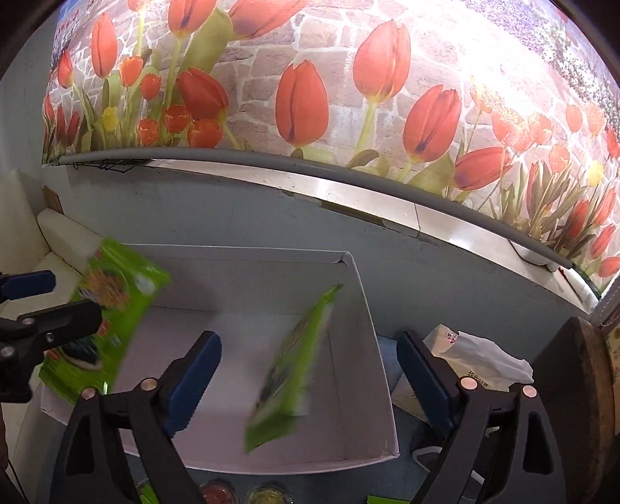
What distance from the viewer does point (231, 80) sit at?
0.22m

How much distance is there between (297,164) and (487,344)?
0.28 m

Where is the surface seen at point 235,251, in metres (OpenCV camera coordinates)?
(-0.077, -0.001, 0.240)

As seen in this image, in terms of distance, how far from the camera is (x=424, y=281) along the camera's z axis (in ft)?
1.14

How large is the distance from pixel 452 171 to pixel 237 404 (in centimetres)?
36.5

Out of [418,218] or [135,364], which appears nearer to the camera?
[135,364]

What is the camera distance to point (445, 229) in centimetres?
32.6

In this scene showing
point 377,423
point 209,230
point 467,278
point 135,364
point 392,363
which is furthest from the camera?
point 209,230

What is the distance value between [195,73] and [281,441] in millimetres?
437

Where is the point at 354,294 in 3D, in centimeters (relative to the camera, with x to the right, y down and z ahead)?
(4.4, 4.1, 23.2)

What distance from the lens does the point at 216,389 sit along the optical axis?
0.23 metres

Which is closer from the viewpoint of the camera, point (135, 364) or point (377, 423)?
point (377, 423)

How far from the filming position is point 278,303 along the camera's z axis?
0.967ft

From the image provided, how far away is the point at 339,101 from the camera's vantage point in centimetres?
22.2

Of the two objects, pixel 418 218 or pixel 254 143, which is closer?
pixel 254 143

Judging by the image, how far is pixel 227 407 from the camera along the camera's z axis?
8.36 inches

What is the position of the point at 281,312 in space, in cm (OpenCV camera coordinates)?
(-3.8, 8.0, 30.8)

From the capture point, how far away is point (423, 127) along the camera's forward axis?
0.22m

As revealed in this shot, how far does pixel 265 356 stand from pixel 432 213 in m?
0.33

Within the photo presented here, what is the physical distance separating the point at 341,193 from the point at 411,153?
12.5 centimetres

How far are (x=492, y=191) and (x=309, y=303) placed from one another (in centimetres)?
28.6

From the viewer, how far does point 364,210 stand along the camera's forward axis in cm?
31.8

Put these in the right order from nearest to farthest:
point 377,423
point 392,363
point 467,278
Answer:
point 377,423 → point 392,363 → point 467,278
